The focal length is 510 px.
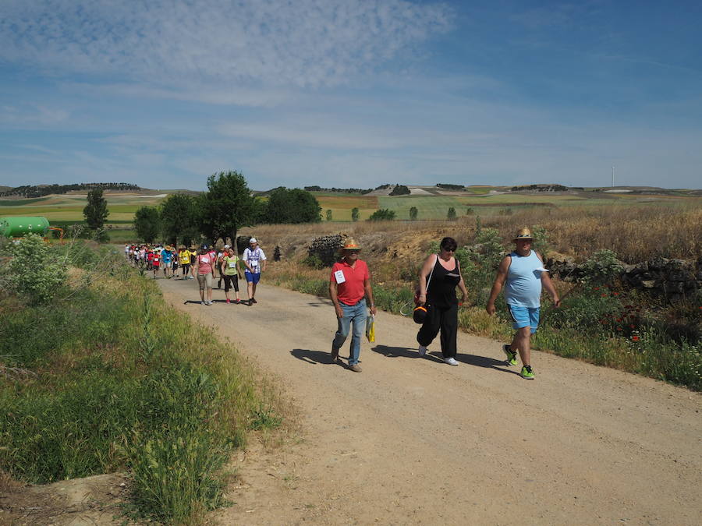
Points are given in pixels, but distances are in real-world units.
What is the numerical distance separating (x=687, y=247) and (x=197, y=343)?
391 inches

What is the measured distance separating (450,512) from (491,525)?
29 cm

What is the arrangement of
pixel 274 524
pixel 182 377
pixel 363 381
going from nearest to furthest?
pixel 274 524 → pixel 182 377 → pixel 363 381

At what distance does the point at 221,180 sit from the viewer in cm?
4878

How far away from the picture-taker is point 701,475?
413 cm

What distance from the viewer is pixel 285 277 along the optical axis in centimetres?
2119

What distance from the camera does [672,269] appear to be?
32.0 feet

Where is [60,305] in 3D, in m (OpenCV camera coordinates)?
(-5.16, 0.75, 9.02)

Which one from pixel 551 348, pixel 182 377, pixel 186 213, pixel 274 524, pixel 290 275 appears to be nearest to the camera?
pixel 274 524

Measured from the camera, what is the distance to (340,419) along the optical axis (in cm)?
538

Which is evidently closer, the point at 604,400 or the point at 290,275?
the point at 604,400

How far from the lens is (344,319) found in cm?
725

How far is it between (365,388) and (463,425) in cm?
157

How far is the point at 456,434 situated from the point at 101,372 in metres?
4.17

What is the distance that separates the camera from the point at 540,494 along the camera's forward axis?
3820 millimetres

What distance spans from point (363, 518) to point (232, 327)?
291 inches

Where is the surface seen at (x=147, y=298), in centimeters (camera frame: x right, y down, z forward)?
(-358, 63, 893)

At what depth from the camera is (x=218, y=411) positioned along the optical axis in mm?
4949

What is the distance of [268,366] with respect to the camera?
7375 mm

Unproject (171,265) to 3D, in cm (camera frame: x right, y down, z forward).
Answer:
(-962, 13, 2731)

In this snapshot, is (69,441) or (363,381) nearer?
(69,441)

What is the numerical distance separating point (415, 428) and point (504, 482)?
48.7 inches

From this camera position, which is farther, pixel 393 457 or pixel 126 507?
pixel 393 457
